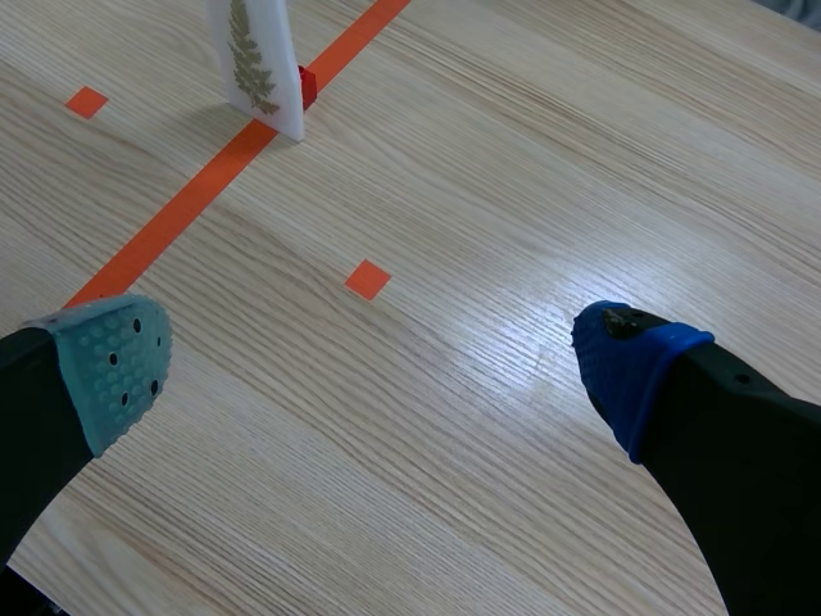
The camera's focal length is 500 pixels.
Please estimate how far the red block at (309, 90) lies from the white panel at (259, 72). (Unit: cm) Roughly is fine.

5 centimetres

